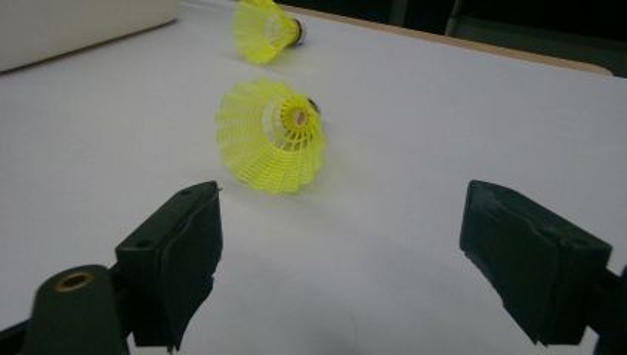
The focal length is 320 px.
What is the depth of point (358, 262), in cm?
15.7
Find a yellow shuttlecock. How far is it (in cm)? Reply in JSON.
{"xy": [271, 136], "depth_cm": 21.7}
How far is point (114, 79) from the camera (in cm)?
29.3
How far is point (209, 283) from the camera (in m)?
0.082
